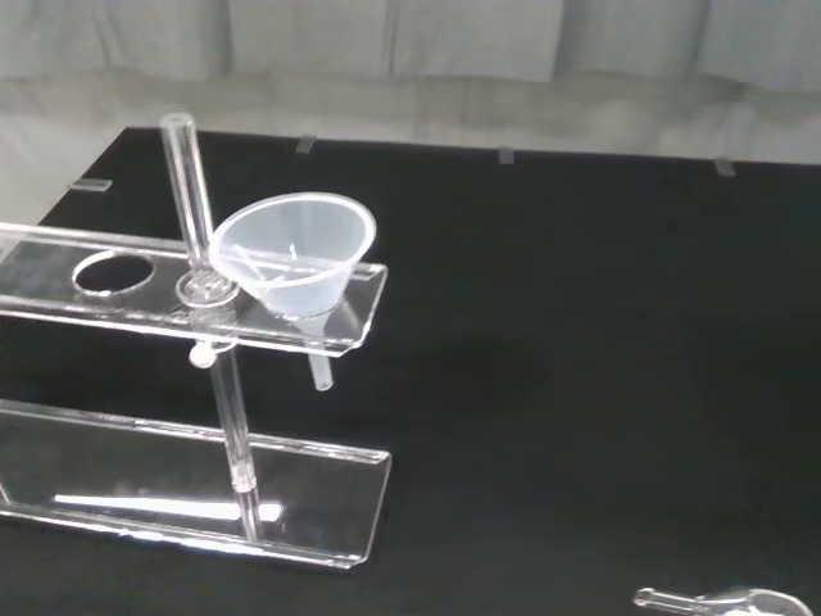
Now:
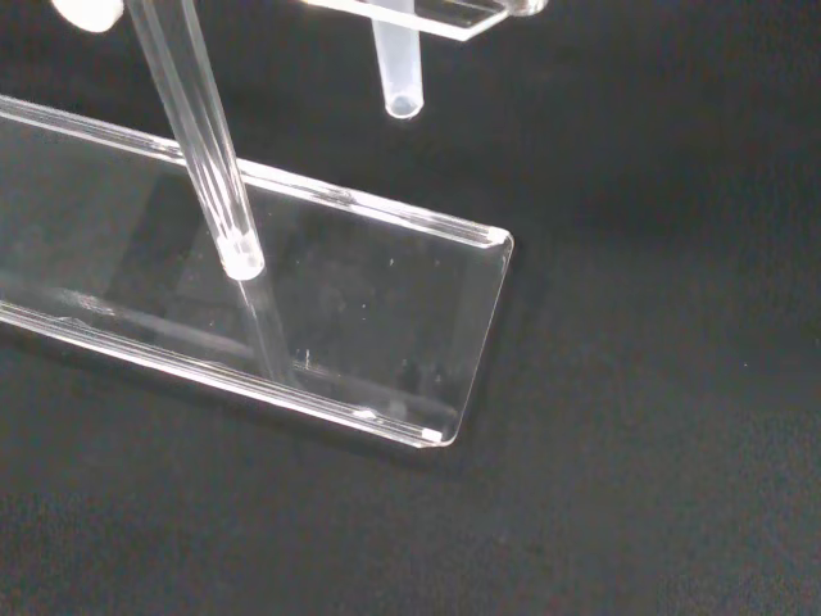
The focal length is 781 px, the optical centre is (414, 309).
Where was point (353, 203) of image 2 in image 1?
[303, 448]
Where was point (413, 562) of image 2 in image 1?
out of view
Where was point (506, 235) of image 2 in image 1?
[387, 454]
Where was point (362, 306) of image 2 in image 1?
[310, 499]
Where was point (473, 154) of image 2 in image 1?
[367, 416]
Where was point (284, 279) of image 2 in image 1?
[265, 490]
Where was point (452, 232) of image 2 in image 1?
[357, 456]
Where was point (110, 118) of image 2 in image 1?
[160, 420]
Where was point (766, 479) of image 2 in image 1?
[532, 559]
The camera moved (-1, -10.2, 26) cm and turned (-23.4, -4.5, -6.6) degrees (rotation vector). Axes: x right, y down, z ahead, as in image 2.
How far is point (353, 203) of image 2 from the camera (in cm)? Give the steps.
Match in image 1: (303, 448)
Lens distortion: small
Without the rotation = (303, 448) rotated by (23.4, 4.5, 6.6) degrees = (368, 115)
Disparity in y = 115 - 203 = -88 px
Pixels from centre = 115 - 309 = -194 px
Depth = (focal length · move down - pixels from centre · move ahead) / disparity = (781 · (-10.2) - (-194) · 26) / (-88) = (-7966.2 - (-5044)) / (-88) = -2922.2 / (-88) = 33.2 cm
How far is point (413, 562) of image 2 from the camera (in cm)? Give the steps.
Match in image 1: out of view, so can't triangulate
Estimated depth ≈ 25.8 cm
